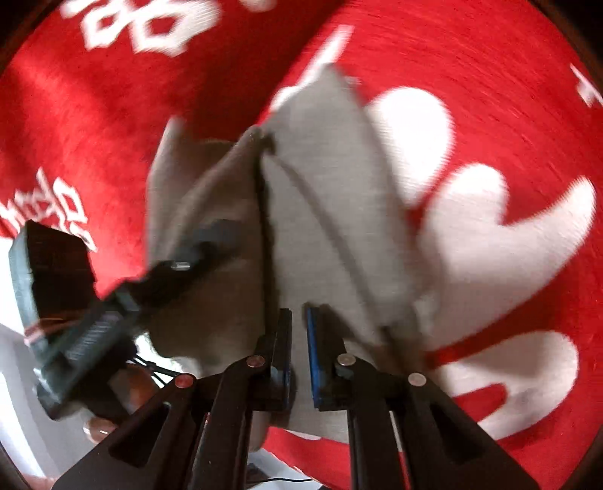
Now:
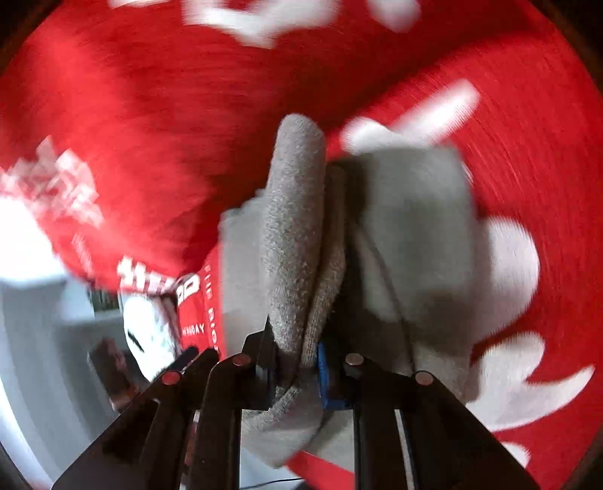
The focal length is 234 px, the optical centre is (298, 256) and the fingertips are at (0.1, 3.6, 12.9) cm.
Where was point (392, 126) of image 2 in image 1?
[298, 82]
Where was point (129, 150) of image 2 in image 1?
[105, 159]
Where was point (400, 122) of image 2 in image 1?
[302, 76]
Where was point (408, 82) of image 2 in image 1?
[304, 48]
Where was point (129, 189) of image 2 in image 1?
[110, 198]
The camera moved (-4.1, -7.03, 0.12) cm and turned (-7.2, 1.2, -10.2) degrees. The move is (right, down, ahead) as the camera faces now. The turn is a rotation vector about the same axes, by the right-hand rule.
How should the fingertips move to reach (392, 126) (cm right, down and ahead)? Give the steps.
In image 1: (298, 82)
Lens distortion: too large to triangulate
Depth by eye ≈ 13.5 cm
Right of the camera ≈ 6.5 cm
Down from the camera ≈ -9.0 cm
Offset = (right, down, depth) - fingertips = (6.5, -9.0, 13.5) - (0.1, 3.6, 12.9) = (6.4, -12.6, 0.6) cm
If I closed now, would that point be between the fingertips? no
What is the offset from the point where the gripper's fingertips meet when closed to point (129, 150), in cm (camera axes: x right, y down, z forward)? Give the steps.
In image 1: (105, 159)
Lens distortion: too large to triangulate
Depth by eye ≈ 15.3 cm
Right of the camera ≈ -15.2 cm
Down from the camera ≈ -9.5 cm
Offset = (right, down, depth) - fingertips = (-15.2, -9.5, 15.3) - (0.1, 3.6, 12.9) = (-15.3, -13.1, 2.4) cm
If I closed now, would that point be between the fingertips? no
